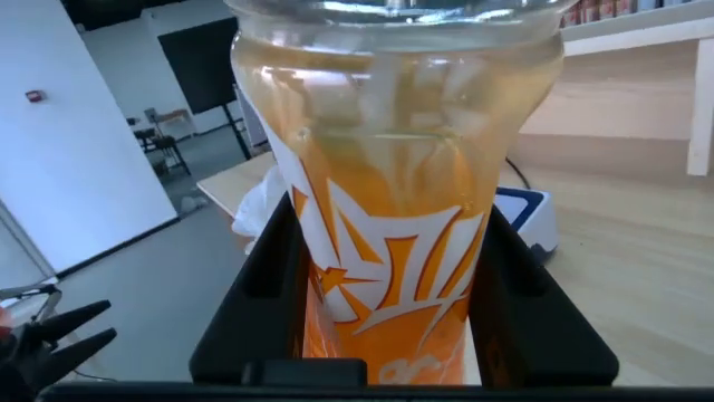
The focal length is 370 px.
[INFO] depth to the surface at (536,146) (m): 0.59
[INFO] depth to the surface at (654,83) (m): 0.47
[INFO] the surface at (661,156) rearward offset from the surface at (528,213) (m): 0.11
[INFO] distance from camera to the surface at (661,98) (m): 0.47
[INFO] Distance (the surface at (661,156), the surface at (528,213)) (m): 0.26
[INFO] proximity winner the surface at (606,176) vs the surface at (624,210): surface at (624,210)
